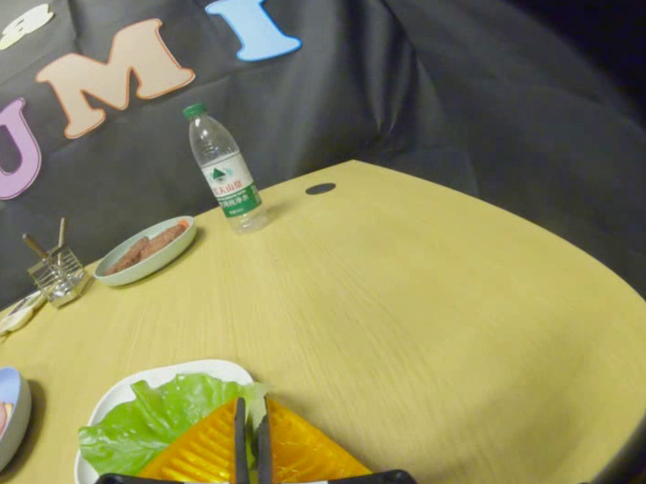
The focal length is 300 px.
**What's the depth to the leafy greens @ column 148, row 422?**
around 115 mm

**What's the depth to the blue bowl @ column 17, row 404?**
around 123 mm

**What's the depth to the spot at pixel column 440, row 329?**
around 186 mm

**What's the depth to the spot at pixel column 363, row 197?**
around 469 mm

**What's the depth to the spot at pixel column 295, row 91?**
around 669 mm

